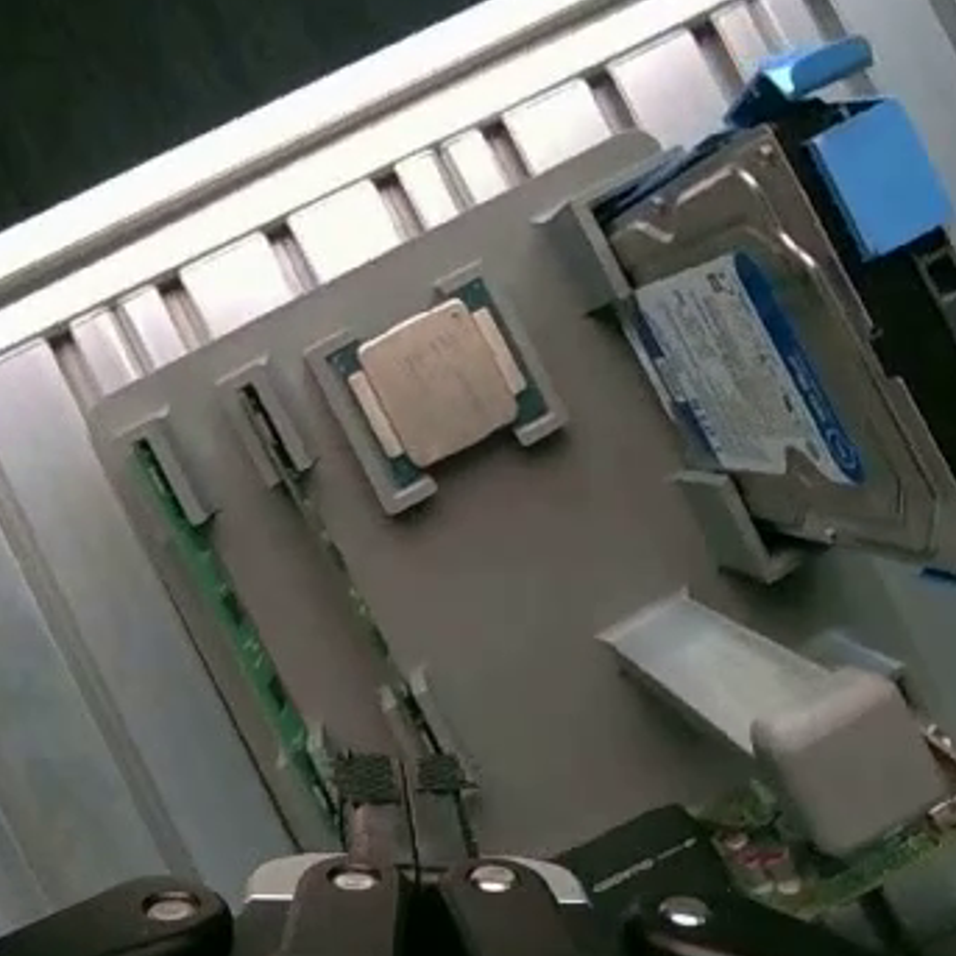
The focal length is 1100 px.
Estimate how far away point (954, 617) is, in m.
0.367
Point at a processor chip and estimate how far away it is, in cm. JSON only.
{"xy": [438, 386], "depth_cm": 34.1}
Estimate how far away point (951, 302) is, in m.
0.211
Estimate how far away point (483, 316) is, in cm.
34.4
